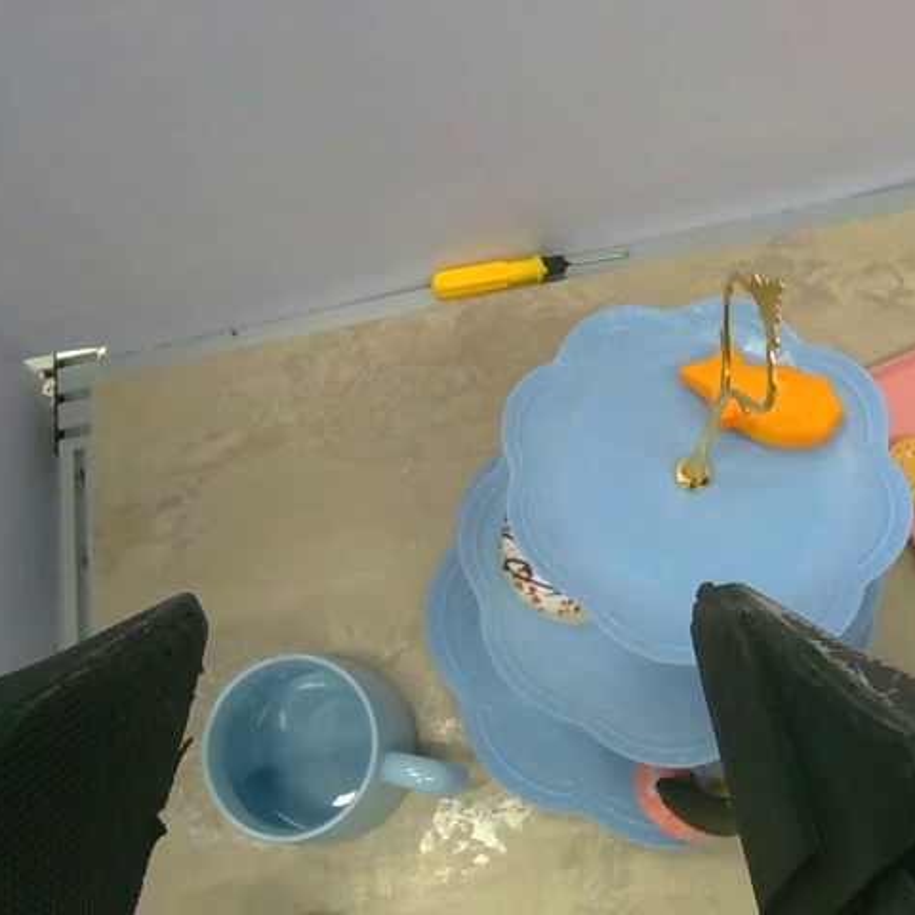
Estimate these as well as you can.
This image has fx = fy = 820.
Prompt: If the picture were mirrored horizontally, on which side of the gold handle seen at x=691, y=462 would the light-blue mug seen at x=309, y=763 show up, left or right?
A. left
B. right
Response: B

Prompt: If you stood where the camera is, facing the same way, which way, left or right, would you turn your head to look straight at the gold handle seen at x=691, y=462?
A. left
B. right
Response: B

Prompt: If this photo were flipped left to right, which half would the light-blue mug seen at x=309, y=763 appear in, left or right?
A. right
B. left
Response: A

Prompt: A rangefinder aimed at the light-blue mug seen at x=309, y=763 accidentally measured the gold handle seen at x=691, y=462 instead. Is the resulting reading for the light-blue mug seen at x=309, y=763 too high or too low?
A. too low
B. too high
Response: A

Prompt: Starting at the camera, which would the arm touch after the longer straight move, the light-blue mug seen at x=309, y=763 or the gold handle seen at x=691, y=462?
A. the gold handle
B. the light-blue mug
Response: B

